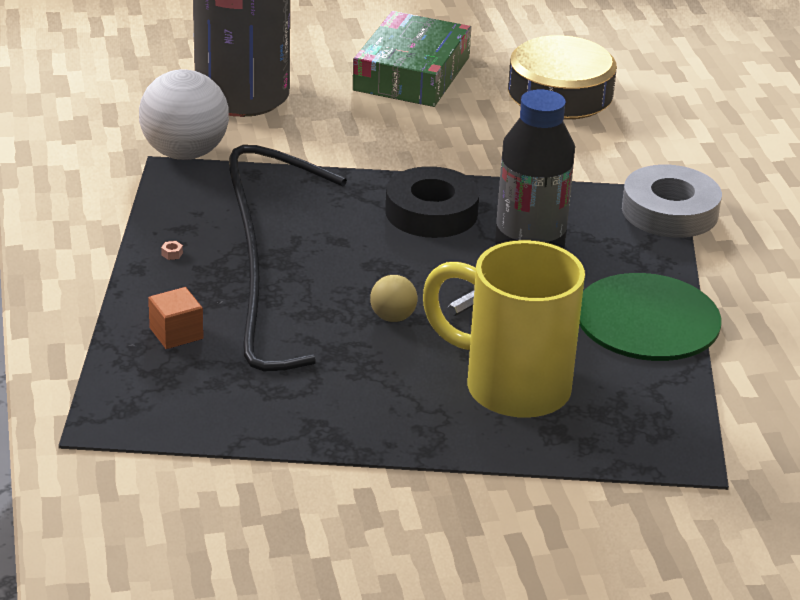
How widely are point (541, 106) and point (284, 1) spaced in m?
0.267

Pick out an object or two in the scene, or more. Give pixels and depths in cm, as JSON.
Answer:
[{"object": "box", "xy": [411, 58], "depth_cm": 152.6}]

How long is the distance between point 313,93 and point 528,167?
0.291 meters

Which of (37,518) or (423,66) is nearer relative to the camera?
(37,518)

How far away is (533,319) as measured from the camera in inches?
45.38

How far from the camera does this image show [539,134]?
4.248 feet

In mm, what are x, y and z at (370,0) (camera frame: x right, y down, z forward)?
(-26, -262, 1677)

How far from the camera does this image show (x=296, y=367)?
122.5 centimetres

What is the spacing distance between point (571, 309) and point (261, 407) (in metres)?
0.202

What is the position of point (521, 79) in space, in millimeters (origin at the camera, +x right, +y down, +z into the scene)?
(96, -174, 1510)

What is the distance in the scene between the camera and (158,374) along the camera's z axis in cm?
121.7

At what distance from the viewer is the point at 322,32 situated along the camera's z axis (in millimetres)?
1623

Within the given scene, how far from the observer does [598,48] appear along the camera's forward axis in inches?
60.71

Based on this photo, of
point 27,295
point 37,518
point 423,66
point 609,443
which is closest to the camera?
point 37,518

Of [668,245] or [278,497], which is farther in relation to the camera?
[668,245]

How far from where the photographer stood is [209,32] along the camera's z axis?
1.458 meters

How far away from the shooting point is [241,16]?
4.732 feet

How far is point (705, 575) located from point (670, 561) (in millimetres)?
22
